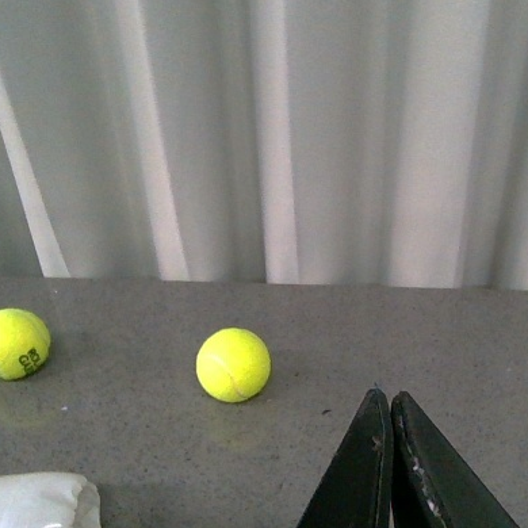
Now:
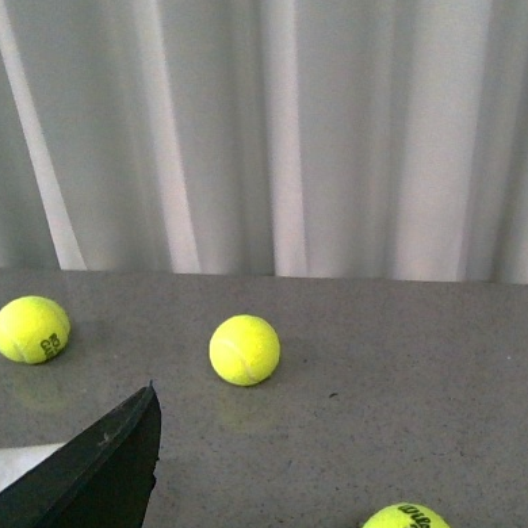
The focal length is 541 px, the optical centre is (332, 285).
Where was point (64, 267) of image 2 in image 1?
[47, 274]
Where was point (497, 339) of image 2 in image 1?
[496, 349]
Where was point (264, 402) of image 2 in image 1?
[254, 420]
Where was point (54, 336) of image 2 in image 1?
[33, 351]
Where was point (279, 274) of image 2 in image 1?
[270, 280]
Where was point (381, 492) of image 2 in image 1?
hidden
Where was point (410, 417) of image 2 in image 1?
hidden
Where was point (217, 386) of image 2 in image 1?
[205, 403]
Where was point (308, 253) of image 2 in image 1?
[300, 259]
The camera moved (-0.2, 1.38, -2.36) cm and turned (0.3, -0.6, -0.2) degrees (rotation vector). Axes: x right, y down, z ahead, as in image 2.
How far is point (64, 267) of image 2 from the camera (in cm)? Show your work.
Match in image 1: (47, 274)
Lens distortion: small
Without the rotation = (47, 274) rotated by (-0.3, 0.6, 0.2) degrees = (54, 276)
Parallax in x = 54 - 64 = -10 px
Pixels from centre = 54 - 332 = -278 px
Depth = (focal length * move right - pixels from centre * move ahead) / parallax = (541 * (-0.2) - (-278) * (-2.36)) / (-10) = (-108.2 - 656.08) / (-10) = -764.28 / (-10) = 76.4 cm
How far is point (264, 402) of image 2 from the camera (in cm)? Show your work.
Match in image 1: (254, 420)
Lens distortion: small
Without the rotation = (254, 420) rotated by (-0.3, 0.6, 0.2) degrees = (259, 423)
Parallax in y = 423 - 402 = 21 px
Pixels from centre = 423 - 285 = 138 px
Depth = (focal length * move down - pixels from centre * move ahead) / parallax = (541 * 1.38 - 138 * (-2.36)) / 21 = (746.58 - (-325.68)) / 21 = 1072.26 / 21 = 51.1 cm
